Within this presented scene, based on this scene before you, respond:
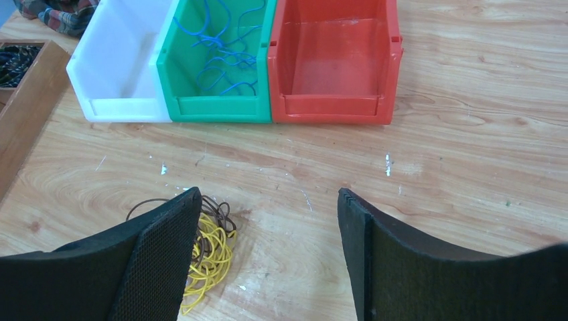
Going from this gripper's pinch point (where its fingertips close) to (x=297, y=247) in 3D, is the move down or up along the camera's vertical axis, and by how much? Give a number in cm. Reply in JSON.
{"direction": "down", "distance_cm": 6.6}

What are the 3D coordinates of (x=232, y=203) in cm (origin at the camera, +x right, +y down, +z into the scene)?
(-5.2, 4.8, 30.8)

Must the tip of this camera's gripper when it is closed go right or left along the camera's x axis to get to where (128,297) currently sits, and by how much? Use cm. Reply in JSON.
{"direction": "left", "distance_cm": 3.6}

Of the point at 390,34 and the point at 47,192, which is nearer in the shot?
the point at 390,34

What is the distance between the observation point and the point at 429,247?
74 mm

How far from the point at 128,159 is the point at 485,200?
39.3cm

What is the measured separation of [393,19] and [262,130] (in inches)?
6.85

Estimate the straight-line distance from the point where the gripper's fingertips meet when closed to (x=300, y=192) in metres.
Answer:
0.152

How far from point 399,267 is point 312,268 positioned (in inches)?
8.17

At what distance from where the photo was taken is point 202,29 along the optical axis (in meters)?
0.371

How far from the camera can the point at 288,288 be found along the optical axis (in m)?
0.264

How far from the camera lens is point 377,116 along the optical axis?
0.916 feet

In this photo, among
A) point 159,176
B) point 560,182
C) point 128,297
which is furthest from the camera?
point 159,176

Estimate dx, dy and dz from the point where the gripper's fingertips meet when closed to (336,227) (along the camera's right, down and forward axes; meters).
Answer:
(0.059, 0.046, 0.128)

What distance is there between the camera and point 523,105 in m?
0.289

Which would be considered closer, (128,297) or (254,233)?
(128,297)

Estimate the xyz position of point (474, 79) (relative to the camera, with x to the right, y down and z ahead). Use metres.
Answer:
(0.210, -0.087, 0.310)

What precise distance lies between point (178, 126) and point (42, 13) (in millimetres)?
353

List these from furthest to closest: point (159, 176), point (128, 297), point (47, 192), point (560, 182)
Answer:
point (47, 192), point (159, 176), point (560, 182), point (128, 297)

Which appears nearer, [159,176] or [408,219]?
[408,219]

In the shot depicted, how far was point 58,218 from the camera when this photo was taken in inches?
13.56

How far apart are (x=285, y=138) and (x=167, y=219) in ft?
0.763

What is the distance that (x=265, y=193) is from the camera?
305mm

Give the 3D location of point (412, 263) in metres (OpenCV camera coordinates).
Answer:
(0.030, 0.024, 0.066)

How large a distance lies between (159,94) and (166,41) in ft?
0.191

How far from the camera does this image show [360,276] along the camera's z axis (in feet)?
0.355

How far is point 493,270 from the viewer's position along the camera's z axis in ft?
0.142
